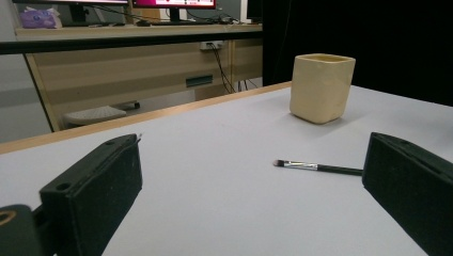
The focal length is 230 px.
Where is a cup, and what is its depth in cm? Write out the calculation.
Location: (322, 86)
Endpoints: (291, 84), (348, 93)
Span in the image = sqrt((348 - 291)^2 + (93 - 84)^2) = 58 px
Real span ≈ 10.0 cm
Distance = focal length * real span / span in the image = 230 * 10.0 / 58 = 39.7 cm
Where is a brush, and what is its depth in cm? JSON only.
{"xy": [314, 166], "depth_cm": 29.6}
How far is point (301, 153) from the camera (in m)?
0.329
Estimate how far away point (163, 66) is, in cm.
145.6
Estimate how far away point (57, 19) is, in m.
1.140
